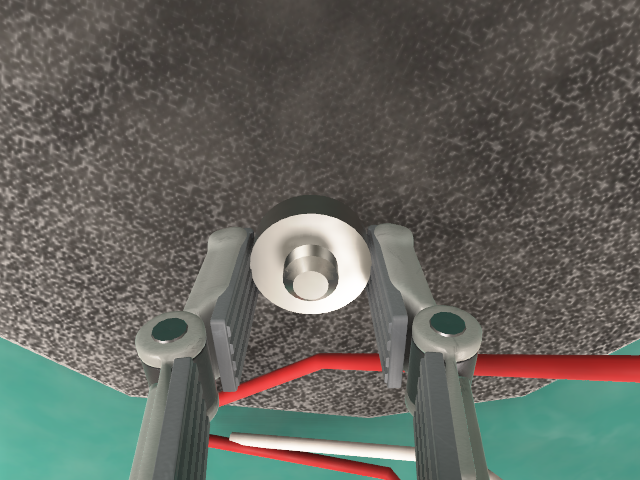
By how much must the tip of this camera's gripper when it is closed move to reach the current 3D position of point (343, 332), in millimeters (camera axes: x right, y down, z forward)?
(16, 38, 117)

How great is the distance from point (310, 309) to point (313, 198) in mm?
35

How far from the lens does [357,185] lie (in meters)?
0.21

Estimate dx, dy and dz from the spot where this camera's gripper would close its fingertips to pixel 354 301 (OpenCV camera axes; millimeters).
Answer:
(21, 19, 106)

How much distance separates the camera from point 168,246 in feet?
0.73

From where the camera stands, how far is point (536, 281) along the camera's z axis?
9.27 inches

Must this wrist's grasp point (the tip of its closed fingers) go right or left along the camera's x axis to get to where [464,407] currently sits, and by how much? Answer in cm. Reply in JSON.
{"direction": "right", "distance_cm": 3.1}

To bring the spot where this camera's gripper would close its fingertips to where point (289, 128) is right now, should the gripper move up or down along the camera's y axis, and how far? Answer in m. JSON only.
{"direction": "up", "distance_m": 0.060}

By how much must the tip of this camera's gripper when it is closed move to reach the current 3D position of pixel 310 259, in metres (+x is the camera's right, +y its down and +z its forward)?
(0.000, -0.008, -0.009)

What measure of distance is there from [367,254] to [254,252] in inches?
1.30

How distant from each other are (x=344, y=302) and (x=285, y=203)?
36 mm

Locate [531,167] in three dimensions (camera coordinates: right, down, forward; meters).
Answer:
(0.094, -0.032, 0.203)

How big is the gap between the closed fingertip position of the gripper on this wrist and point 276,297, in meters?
0.01

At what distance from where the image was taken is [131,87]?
0.18m

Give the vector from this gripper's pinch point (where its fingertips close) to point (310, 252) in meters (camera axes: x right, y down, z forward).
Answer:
(0.000, -0.010, -0.008)

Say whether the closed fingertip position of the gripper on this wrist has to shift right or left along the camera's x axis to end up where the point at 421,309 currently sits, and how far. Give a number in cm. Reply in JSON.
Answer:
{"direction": "right", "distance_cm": 2.6}

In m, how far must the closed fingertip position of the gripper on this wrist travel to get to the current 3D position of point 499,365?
0.08

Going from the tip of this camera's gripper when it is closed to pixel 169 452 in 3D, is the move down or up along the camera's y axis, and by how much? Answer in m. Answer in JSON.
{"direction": "down", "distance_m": 0.022}

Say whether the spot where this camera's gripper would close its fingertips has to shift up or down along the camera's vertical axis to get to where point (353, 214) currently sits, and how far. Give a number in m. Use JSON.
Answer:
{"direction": "up", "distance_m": 0.021}

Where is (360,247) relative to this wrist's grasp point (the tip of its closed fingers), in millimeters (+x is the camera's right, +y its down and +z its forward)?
(14, -11, -3)
